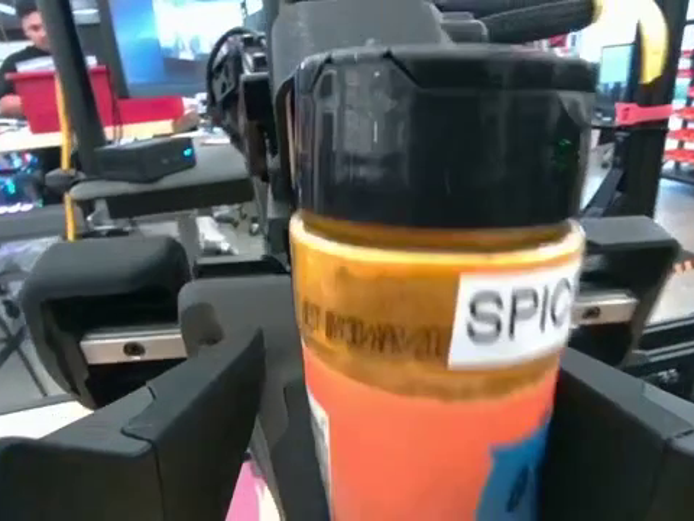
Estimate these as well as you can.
If the end effector should aim straight at the jar @ (437, 290), what in-plane move is needed? Use inches.
=> right by 0.1 inches and up by 1.3 inches
